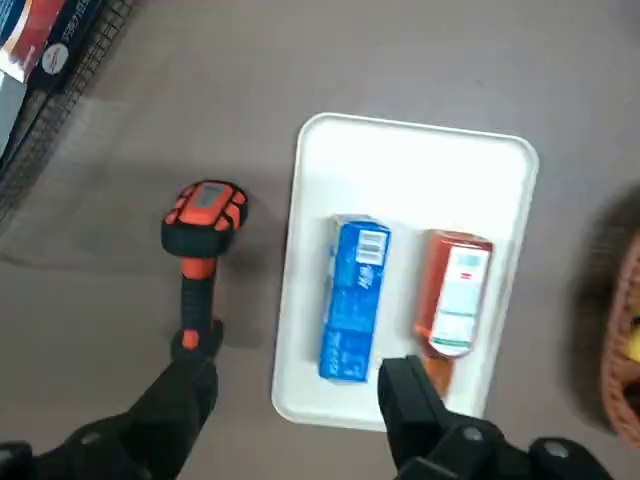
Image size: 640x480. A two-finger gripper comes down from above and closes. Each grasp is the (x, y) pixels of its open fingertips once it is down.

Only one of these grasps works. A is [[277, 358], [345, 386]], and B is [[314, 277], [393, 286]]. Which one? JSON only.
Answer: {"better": "B", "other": "slips"}

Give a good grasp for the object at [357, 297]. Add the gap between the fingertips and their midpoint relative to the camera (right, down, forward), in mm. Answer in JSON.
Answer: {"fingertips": [[318, 292], [384, 299]], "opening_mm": 74, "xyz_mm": [32, 58, 437]}

